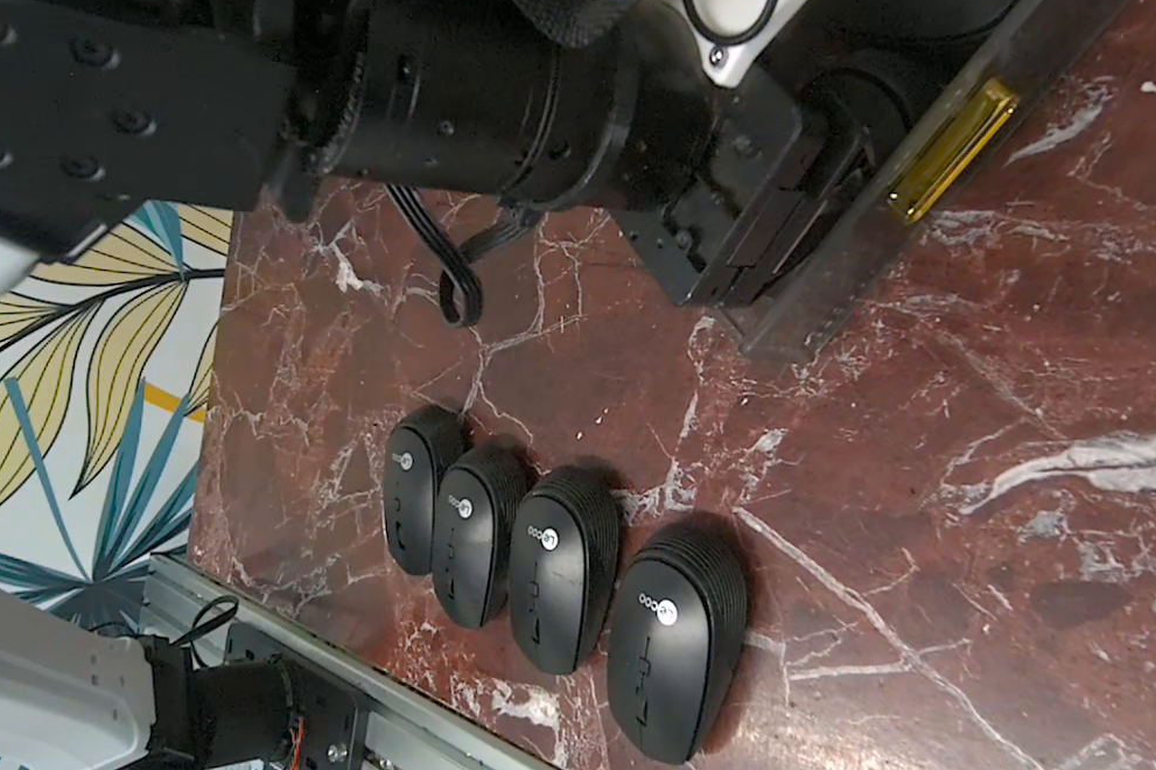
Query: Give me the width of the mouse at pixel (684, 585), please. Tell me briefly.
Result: Just about 59 mm.
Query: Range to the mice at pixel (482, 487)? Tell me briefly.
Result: 429 mm, roughly.
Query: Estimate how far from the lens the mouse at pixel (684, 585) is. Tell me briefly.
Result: Roughly 335 mm from the viewpoint.
